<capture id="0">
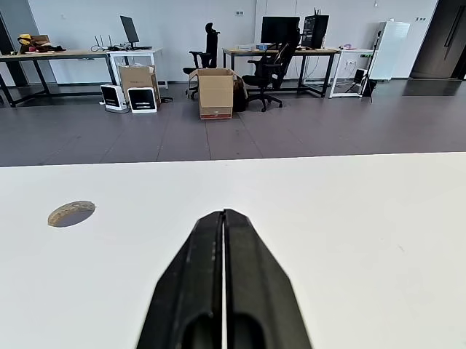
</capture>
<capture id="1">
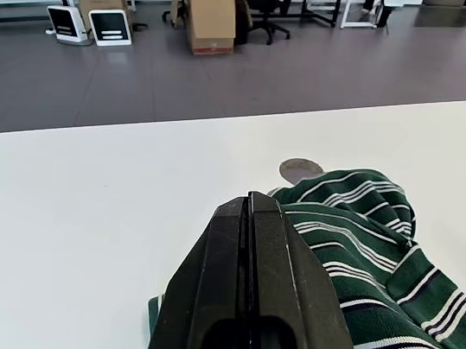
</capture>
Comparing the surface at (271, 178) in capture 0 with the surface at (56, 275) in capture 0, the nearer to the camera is the surface at (56, 275) in capture 0.
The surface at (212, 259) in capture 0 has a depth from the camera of seven centimetres.
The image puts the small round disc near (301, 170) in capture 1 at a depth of thirty-two centimetres.
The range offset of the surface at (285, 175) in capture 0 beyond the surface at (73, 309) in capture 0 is nineteen centimetres.
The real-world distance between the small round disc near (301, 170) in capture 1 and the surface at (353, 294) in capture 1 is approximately nineteen centimetres.
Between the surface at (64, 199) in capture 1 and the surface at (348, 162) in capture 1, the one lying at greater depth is the surface at (348, 162) in capture 1.
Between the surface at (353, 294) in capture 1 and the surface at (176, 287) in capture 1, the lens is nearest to the surface at (176, 287) in capture 1.
